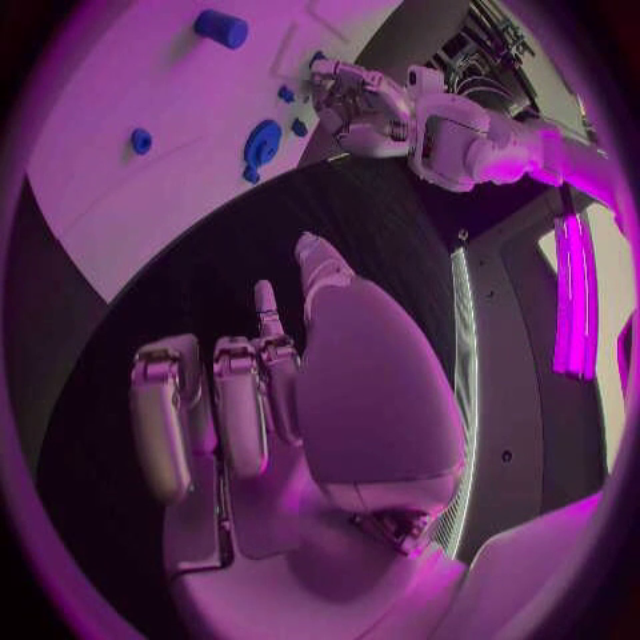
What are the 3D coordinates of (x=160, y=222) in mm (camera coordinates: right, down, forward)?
(-172, -87, 145)

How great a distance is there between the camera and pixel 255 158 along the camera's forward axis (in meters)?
0.199

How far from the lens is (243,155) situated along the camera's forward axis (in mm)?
192

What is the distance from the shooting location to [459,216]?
1850mm

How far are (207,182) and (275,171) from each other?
0.163m

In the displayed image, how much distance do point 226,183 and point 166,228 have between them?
0.096 m

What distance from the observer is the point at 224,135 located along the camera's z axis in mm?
140

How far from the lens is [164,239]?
0.169 metres

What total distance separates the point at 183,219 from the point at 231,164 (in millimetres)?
83

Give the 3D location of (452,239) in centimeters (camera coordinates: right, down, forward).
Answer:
(194.5, -91.5, 201.4)

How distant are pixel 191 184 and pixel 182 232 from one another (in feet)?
0.212

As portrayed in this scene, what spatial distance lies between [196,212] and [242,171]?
0.081 meters

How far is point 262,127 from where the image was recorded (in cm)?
17.0

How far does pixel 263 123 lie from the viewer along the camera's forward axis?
0.169m

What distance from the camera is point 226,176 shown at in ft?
0.640

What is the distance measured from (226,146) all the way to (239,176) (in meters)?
0.067

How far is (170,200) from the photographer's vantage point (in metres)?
0.139

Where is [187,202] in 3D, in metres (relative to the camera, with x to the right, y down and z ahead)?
(-0.153, -0.113, 0.165)
